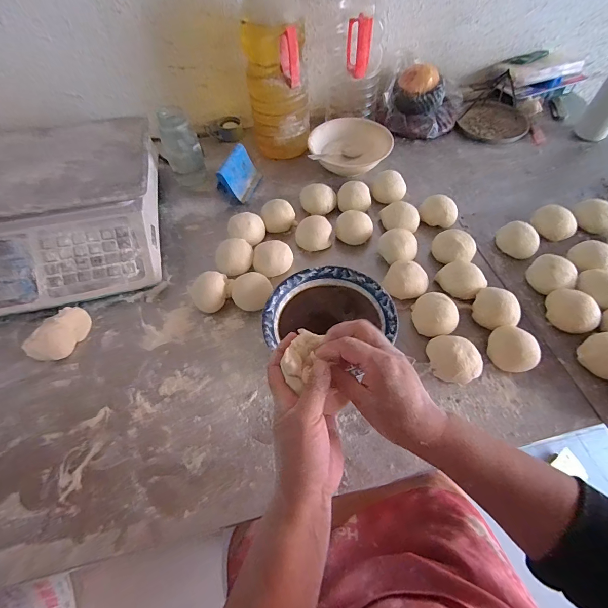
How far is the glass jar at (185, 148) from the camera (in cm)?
66.6
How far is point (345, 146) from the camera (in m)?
0.70
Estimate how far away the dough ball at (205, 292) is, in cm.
52.5
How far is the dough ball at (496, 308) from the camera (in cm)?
49.4
